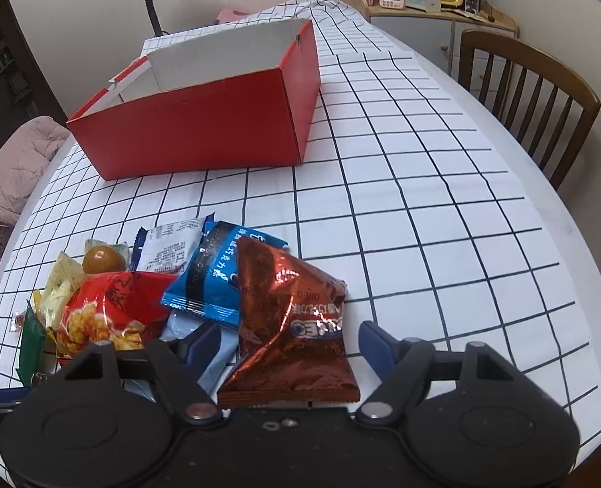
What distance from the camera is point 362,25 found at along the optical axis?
24.40 inches

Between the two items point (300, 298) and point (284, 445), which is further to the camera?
point (300, 298)

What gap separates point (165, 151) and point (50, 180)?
1.119 ft

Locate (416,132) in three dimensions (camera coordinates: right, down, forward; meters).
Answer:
(0.135, -0.130, 0.310)

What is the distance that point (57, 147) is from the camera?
2.686ft

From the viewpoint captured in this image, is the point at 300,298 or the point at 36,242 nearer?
the point at 300,298

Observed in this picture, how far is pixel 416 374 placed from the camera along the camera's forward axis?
0.070 meters

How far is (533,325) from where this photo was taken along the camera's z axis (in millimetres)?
168

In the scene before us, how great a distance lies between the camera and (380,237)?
0.233 metres

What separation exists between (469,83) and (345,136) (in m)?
0.738

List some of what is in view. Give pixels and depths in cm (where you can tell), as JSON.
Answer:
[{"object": "crumpled brown-red foil packet", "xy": [296, 323], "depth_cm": 13.1}, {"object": "open red box", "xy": [196, 131], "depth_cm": 26.6}, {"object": "wooden chair", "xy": [536, 103]}, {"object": "blue packet", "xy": [213, 279], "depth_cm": 18.7}]

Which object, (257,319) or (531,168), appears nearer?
(257,319)

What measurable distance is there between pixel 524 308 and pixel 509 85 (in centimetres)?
86.0

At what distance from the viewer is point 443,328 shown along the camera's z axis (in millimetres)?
183

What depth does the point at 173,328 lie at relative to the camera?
19.7 centimetres

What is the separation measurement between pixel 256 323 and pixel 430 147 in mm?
268

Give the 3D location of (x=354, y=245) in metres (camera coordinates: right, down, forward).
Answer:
(0.043, 0.001, 0.232)

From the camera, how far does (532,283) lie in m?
0.187
